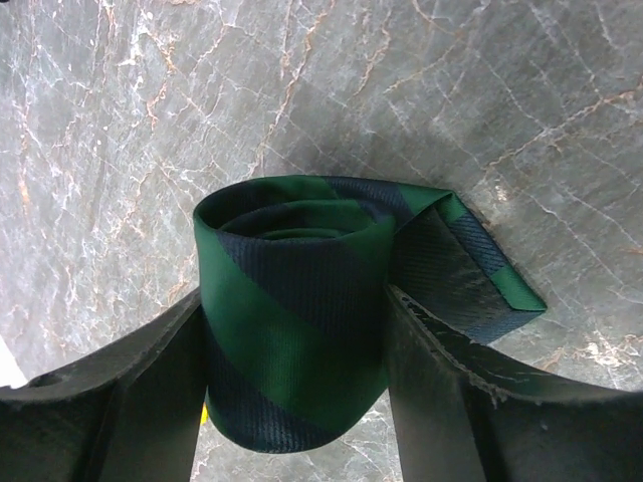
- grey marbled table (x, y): (523, 121)
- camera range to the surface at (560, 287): 137 mm.
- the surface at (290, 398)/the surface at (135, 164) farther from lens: The surface at (135, 164).
